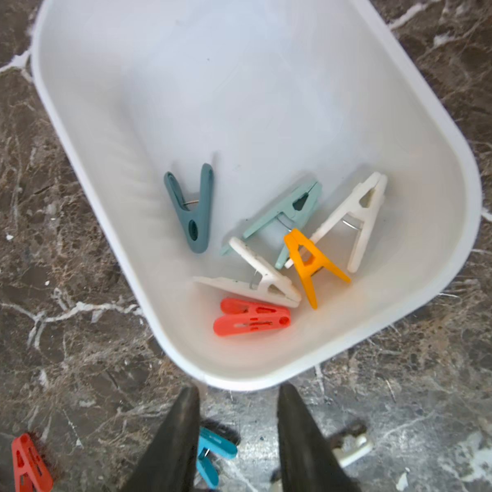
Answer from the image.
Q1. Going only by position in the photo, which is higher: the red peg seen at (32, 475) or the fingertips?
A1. The fingertips

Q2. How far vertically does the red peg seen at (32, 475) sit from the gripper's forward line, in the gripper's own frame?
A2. Down: 174 mm

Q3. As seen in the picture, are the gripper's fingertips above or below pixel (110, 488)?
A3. Above

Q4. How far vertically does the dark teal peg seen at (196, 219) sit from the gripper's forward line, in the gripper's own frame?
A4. Up: 17 mm

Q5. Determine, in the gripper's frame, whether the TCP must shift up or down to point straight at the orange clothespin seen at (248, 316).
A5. Down

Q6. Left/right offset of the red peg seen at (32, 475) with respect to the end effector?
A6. Left: 171 mm

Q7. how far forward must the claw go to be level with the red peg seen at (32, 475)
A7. About 60 mm

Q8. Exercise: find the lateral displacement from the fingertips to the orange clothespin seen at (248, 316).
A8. Right: 6 mm

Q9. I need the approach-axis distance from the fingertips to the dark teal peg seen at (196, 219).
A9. About 116 mm

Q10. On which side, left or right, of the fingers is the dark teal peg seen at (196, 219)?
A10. Left

